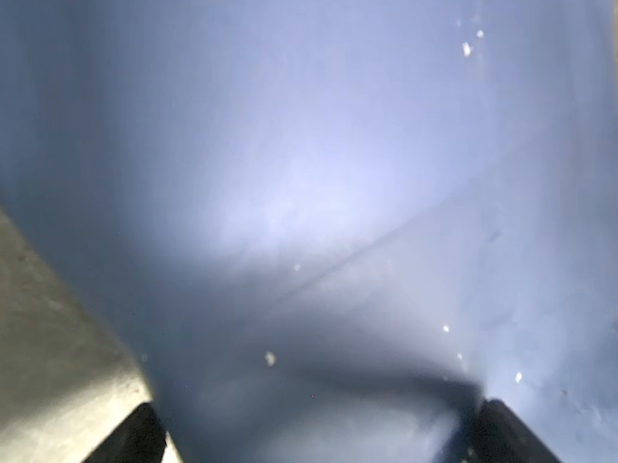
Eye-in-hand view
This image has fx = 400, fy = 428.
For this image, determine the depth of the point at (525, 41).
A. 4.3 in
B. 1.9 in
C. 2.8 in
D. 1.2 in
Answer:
C. 2.8 in
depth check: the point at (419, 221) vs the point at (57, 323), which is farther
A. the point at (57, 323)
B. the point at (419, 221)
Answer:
A. the point at (57, 323)
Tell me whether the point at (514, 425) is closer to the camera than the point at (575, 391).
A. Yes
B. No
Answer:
A. Yes
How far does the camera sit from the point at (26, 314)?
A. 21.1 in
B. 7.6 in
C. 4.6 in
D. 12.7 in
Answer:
C. 4.6 in
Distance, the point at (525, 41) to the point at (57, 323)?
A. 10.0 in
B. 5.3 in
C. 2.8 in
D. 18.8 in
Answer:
B. 5.3 in
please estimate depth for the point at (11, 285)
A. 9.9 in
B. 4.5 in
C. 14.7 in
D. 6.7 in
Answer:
B. 4.5 in
